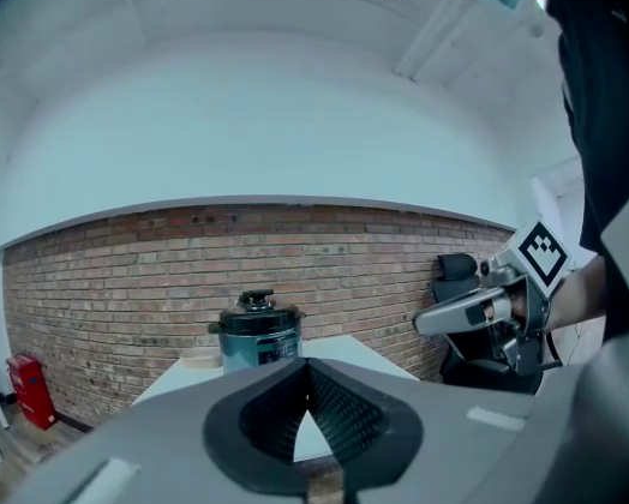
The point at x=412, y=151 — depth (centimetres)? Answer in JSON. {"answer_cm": 103.4}
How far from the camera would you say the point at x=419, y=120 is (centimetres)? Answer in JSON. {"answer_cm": 114.2}
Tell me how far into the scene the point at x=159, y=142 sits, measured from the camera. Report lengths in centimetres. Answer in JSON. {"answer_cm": 64.5}
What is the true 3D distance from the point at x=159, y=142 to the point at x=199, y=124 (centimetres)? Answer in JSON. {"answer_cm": 22.0}
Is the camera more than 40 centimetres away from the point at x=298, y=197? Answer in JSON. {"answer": true}
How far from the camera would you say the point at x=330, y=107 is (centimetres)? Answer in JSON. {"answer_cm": 92.6}
